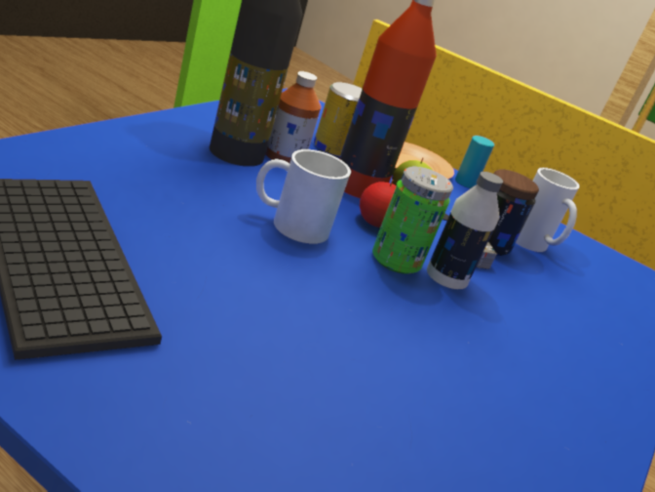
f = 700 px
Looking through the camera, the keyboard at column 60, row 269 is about 69.5 cm away.
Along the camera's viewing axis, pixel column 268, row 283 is 81.3 cm out.
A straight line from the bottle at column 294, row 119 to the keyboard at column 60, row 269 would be 48.8 cm long.
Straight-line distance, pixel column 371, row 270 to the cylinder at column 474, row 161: 42.2 cm.
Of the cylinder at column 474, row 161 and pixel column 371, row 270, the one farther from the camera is the cylinder at column 474, row 161.
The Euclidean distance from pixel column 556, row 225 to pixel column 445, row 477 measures 57.4 cm.
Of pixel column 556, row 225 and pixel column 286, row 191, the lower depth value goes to pixel column 286, row 191.
